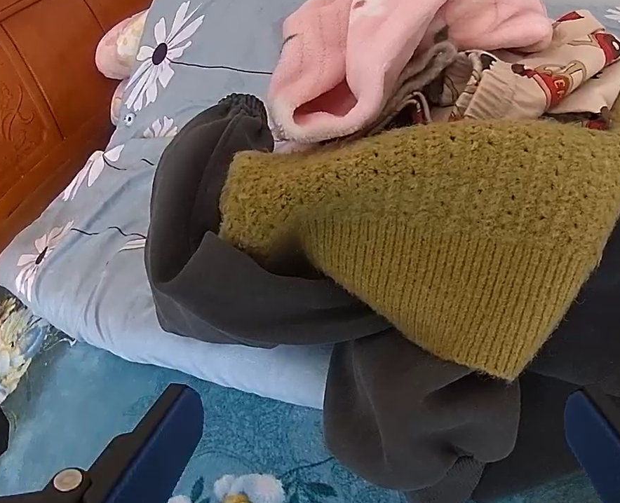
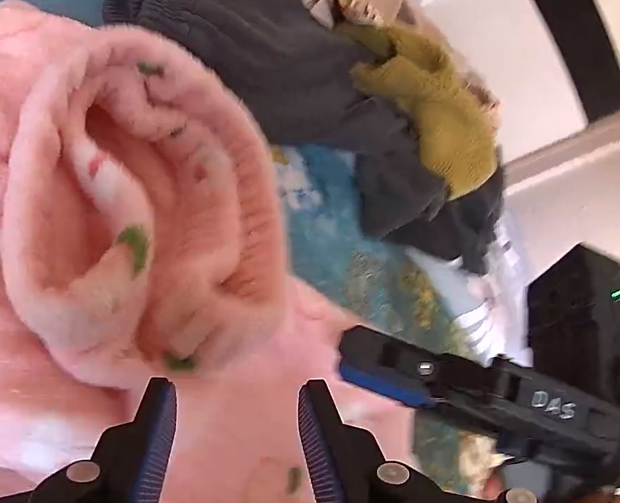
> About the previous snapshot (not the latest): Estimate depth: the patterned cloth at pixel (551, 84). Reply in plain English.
It's 215 millimetres away.
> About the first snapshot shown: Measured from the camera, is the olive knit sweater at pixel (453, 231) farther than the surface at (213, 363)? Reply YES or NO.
NO
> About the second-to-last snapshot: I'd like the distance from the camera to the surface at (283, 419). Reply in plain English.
Maybe 328 millimetres.
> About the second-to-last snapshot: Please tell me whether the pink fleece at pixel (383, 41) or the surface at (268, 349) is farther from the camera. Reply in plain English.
The surface at (268, 349) lies farther out.
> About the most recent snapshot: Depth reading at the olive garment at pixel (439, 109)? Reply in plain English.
I'd estimate 445 millimetres.
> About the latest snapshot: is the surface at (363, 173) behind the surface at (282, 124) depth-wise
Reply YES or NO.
YES
